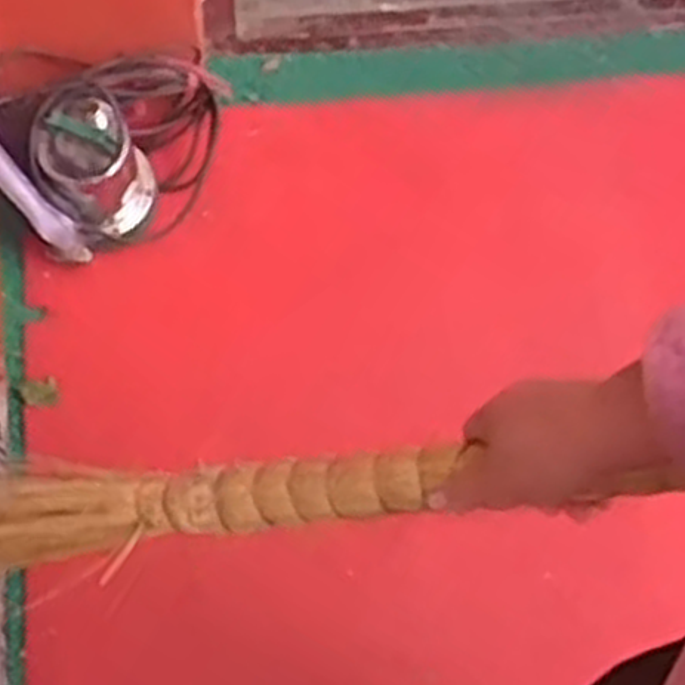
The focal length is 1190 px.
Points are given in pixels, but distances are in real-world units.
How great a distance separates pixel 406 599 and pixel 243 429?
35.6 cm

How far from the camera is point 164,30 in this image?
155.5 centimetres

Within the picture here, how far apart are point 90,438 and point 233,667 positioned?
1.236ft

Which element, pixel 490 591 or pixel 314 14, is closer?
pixel 490 591

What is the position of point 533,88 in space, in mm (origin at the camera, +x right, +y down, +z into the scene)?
(289, -387, 1867)

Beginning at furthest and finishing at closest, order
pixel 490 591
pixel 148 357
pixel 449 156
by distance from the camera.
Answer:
pixel 449 156 → pixel 148 357 → pixel 490 591

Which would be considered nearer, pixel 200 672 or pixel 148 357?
pixel 200 672

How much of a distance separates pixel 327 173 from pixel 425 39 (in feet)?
0.899

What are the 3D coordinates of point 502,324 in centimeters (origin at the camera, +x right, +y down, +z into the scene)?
(23.0, -2.5, 175.5)

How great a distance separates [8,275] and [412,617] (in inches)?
28.81

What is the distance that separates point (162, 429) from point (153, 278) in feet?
0.700

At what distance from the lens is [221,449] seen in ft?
5.410

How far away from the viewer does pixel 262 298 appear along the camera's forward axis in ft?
5.616

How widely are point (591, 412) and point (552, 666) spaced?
0.881 meters

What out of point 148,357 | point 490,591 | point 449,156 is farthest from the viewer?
point 449,156

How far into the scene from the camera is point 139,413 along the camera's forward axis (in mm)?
1624

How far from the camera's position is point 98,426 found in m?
1.611

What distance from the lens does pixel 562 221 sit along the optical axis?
1.793 m

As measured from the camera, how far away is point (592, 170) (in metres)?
1.810

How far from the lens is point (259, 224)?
1735 mm

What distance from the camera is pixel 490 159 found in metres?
1.825

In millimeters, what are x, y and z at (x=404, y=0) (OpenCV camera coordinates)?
(95, -530, 1891)

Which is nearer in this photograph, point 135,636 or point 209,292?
point 135,636
